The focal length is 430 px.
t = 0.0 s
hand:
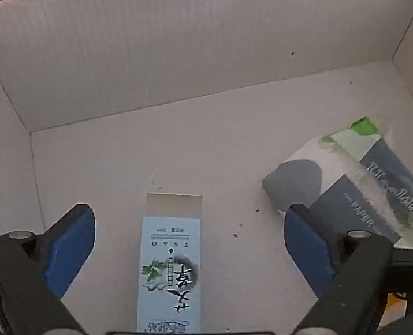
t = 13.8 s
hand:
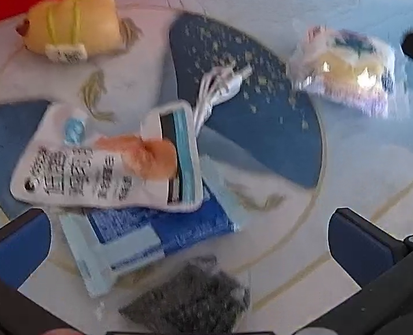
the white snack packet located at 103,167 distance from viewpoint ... 0.242 meters
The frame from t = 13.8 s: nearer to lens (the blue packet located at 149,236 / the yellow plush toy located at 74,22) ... the blue packet
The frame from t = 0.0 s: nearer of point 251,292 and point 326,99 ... point 251,292
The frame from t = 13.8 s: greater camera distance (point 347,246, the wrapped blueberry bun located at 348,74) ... the wrapped blueberry bun located at 348,74
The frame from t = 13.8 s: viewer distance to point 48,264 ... 0.217 meters
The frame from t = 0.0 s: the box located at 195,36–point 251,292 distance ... 0.142 meters
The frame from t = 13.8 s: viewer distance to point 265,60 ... 0.334 meters
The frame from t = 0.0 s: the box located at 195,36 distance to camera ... 0.220 meters
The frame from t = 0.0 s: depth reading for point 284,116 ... 0.266 meters
